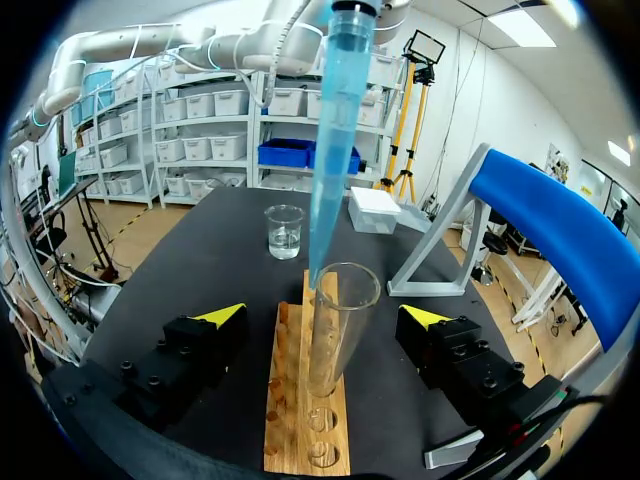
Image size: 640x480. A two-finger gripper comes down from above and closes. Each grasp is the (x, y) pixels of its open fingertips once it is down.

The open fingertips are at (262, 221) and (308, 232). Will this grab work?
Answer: Yes

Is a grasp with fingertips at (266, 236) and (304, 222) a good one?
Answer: Yes

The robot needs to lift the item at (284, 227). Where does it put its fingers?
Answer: [[259, 227], [309, 228]]

